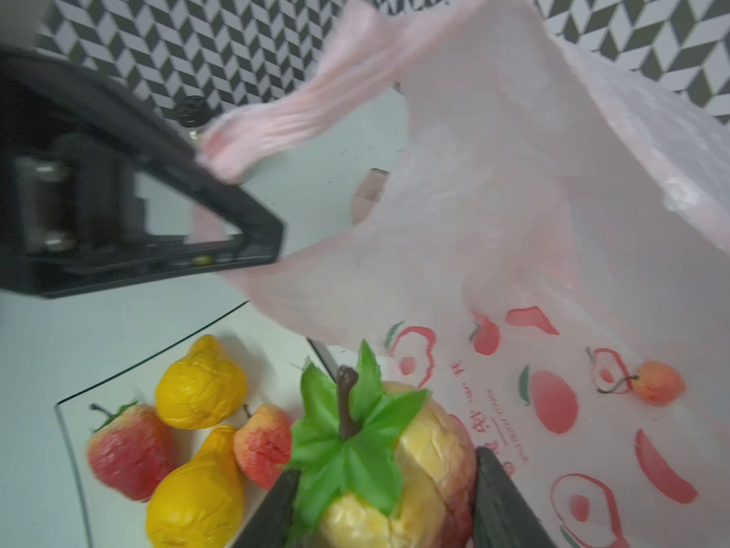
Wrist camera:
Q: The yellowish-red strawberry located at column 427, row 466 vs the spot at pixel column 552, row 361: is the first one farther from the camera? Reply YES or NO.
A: NO.
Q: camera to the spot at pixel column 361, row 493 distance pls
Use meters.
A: 0.072 meters.
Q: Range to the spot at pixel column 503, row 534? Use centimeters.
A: 6.4 centimeters.
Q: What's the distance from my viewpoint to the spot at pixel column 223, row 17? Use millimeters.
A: 560 millimeters.
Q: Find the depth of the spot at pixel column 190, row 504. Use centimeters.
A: 21.6 centimeters.
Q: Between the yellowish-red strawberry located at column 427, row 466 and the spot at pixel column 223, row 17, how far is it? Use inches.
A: 28.1 inches.
